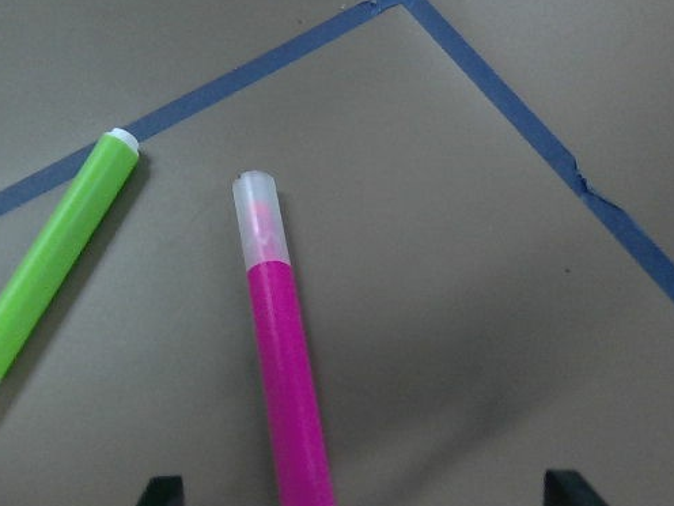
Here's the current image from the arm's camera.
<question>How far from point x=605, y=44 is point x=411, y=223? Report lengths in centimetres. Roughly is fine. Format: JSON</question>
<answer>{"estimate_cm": 11}</answer>
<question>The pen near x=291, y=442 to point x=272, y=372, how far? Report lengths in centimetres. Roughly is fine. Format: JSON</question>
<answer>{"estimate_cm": 2}</answer>
